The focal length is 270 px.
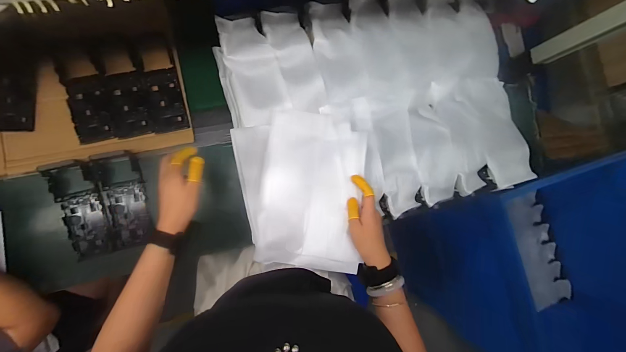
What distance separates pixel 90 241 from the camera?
0.629 metres

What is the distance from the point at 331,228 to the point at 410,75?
13.85 inches

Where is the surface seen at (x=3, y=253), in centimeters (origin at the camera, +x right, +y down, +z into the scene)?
(-69.3, 17.3, 60.6)

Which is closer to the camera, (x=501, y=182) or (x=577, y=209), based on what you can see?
(x=501, y=182)

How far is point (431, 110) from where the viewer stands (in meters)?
0.583

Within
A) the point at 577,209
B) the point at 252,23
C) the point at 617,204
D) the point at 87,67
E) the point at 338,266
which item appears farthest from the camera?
the point at 577,209

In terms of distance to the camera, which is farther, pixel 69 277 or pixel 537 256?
pixel 537 256

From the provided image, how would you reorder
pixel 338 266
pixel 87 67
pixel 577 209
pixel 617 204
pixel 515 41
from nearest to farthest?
pixel 338 266
pixel 87 67
pixel 515 41
pixel 617 204
pixel 577 209

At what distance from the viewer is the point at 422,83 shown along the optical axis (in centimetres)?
56.8

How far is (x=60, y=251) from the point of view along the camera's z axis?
2.104ft

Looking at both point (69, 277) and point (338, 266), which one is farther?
point (69, 277)

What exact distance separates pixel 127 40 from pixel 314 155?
508 mm

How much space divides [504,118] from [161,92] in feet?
2.596

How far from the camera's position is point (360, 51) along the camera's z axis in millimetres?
547

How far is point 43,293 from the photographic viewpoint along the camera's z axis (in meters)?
0.604

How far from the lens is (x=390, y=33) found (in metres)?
0.558

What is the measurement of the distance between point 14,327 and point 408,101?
0.917 meters

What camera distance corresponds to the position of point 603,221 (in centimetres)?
110.2

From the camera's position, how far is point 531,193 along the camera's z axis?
1134 mm

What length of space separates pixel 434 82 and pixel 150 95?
64.9cm

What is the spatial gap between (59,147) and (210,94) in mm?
349

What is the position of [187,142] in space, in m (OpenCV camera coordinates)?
(-0.303, -0.082, 0.653)

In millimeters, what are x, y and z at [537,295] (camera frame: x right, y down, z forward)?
(941, 500, 1130)
